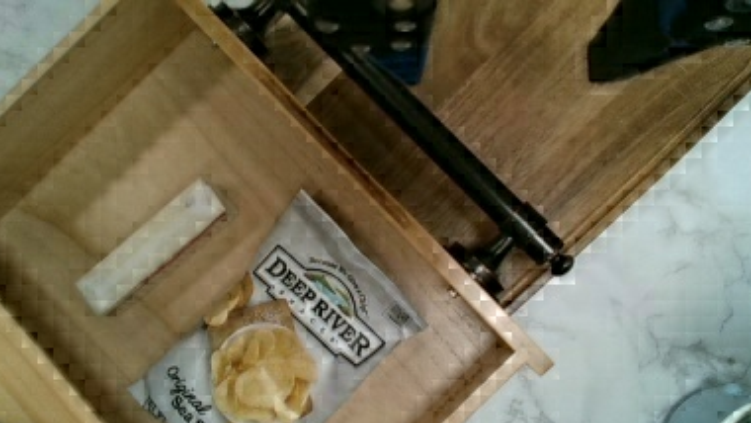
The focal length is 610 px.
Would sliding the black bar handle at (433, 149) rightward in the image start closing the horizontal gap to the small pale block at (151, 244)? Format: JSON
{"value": "no"}
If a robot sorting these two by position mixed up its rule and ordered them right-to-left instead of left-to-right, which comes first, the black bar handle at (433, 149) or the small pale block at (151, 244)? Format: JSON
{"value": "the black bar handle"}
